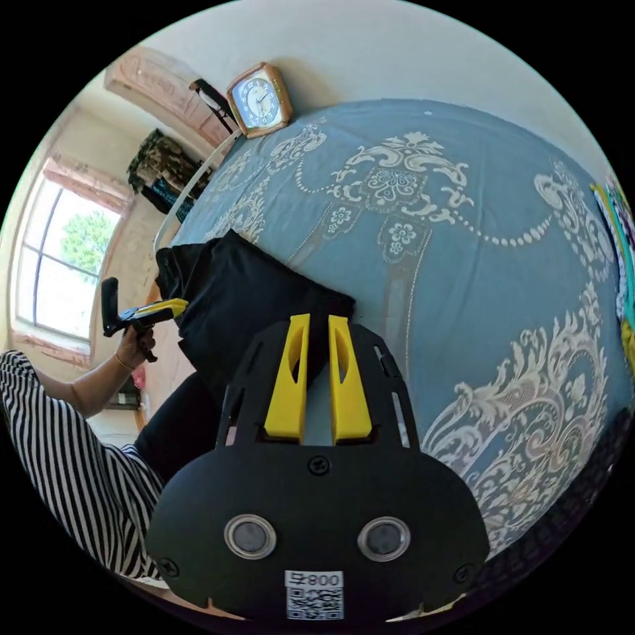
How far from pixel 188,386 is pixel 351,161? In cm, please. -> They're about 63.3 cm apart.
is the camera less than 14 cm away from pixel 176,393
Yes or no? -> no
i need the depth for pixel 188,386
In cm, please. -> Roughly 36.4 cm from the viewpoint.
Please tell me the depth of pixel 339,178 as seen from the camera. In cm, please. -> Looks like 30.5 cm.
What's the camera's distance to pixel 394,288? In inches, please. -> That's 8.6 in.
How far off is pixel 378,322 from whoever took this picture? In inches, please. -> Looks like 8.6 in.
